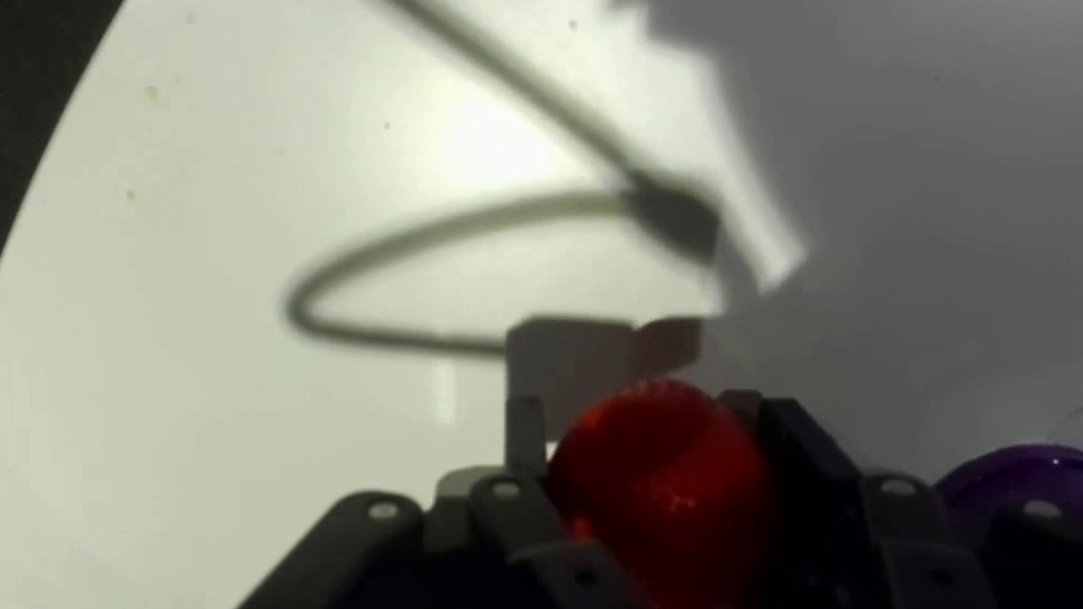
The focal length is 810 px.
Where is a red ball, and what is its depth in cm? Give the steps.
Pixel: (658, 471)
Edges: (586, 413), (760, 571)
Size in the image = sqrt((760 - 586)^2 + (571 - 413)^2) = 235 px
True size ≈ 4.2 cm
Depth = focal length * true size / size in the image = 810 * 4.2 / 235 = 14.5 cm
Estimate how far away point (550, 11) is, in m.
0.16
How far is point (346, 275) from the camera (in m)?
0.19
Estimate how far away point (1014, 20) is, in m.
0.15
